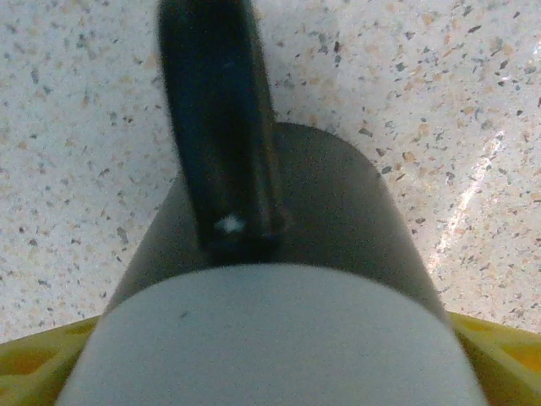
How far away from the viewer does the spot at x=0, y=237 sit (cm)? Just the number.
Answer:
13.3
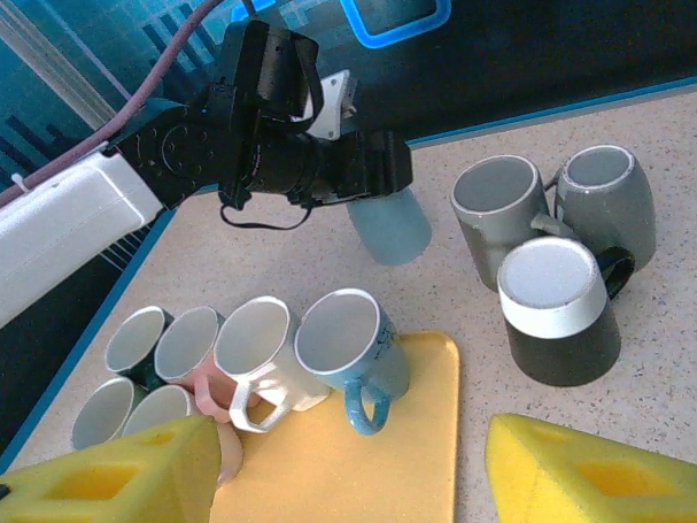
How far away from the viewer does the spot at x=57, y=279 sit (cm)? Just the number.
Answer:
29.0
